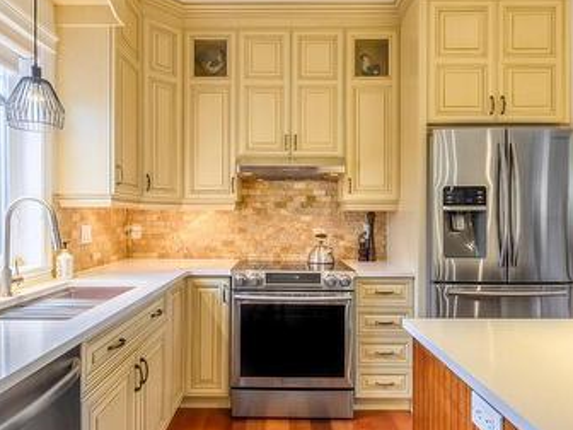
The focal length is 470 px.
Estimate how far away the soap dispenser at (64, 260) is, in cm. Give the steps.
Edge pixels: (65, 241), (64, 280)
Actual size ≈ 19.7 cm
Size in the image = √((65 - 64)² + (280 - 241)²) = 39 px
Distance = focal length · actual size / size in the image = 470 · 19.7 / 39 = 237.4 cm
